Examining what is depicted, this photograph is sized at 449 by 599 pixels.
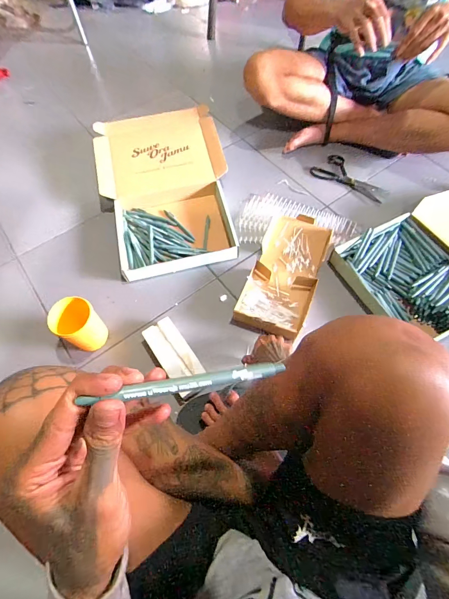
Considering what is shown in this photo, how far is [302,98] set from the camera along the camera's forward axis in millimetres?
875

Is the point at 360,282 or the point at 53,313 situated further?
the point at 360,282

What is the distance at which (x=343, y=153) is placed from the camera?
38.37 inches

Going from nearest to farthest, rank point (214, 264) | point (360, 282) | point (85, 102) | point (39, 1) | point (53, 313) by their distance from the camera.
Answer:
point (53, 313)
point (360, 282)
point (214, 264)
point (85, 102)
point (39, 1)

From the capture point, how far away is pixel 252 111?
3.340 feet

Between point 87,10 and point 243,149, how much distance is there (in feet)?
3.967

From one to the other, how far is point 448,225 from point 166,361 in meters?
0.999

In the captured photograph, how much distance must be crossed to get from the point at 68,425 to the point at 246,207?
0.826 meters

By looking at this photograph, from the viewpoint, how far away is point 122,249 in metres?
0.819

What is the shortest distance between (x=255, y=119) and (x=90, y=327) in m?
0.841

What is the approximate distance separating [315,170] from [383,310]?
1.673 feet

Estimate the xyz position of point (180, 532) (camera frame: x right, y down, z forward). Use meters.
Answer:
(-0.056, 0.297, 0.395)

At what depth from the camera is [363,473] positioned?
1.090 ft

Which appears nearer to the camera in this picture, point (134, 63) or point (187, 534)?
point (187, 534)

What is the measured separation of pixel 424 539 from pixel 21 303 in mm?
882

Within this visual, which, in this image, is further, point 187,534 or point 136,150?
point 136,150

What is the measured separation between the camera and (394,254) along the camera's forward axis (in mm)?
778

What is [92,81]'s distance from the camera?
1386 mm

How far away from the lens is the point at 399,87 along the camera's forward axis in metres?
0.889

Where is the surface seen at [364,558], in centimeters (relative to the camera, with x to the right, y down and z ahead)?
(14.7, 27.2, 32.5)

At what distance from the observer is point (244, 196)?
3.049 ft

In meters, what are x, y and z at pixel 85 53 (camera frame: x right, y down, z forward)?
(-0.596, -1.053, 1.326)

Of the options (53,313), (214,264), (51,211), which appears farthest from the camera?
(51,211)
